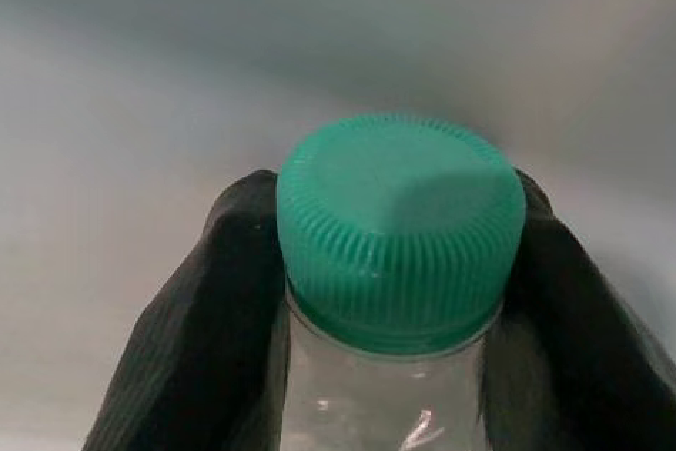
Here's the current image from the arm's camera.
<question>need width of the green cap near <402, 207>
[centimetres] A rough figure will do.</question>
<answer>3</answer>
